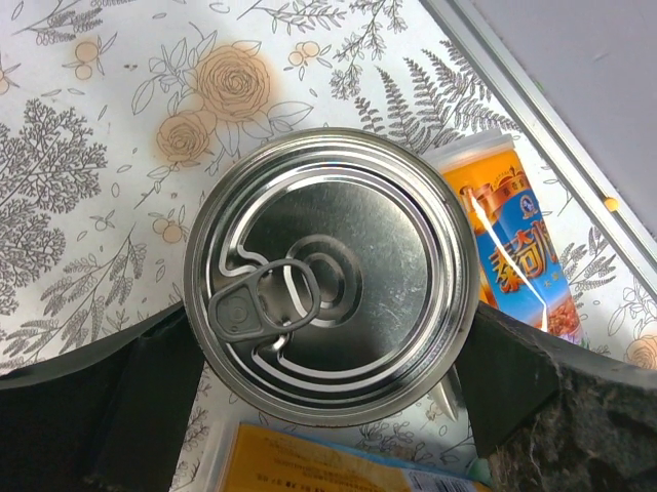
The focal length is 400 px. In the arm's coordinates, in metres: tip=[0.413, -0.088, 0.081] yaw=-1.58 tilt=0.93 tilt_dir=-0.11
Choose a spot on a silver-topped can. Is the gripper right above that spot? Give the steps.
Silver-topped can: pixel (329, 277)
Going straight down, the gripper lands at: (330, 300)
Gap right in the picture ≈ -0.005 m
Gap up in the picture ≈ 0.009 m
Picture right, in the arm's axes = (cos(yaw), sin(yaw)) = (cos(-1.58), sin(-1.58)) = (-0.009, -1.000)
Picture up, in the arm's axes = (-sin(yaw), cos(yaw)) = (1.000, -0.009)
Move = gap right × picture right + gap up × picture up = -0.005 × (-0.009, -1.000) + 0.009 × (1.000, -0.009) = (0.009, 0.005) m
New position = tip + move = (0.413, -0.088) + (0.009, 0.005) = (0.422, -0.083) m
Length of the move = √(0.009² + 0.005²) = 0.010 m
Lined up (within 0.02 m)? 0.010 < 0.02, so yes
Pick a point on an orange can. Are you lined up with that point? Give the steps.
Orange can: pixel (513, 251)
Going straight down, the gripper lands at: (330, 300)
Gap right in the picture ≈ 0.080 m
Gap up in the picture ≈ 0.019 m
Picture right, in the arm's axes = (cos(yaw), sin(yaw)) = (cos(-1.58), sin(-1.58)) = (-0.009, -1.000)
Picture up, in the arm's axes = (-sin(yaw), cos(yaw)) = (1.000, -0.009)
Move = gap right × picture right + gap up × picture up = 0.080 × (-0.009, -1.000) + 0.019 × (1.000, -0.009) = (0.018, -0.080) m
New position = tip + move = (0.413, -0.088) + (0.018, -0.080) = (0.431, -0.168) m
Length of the move = √(0.018² + (-0.080)²) = 0.082 m
Lined up (within 0.02 m)? 0.082 ≥ 0.02, so no
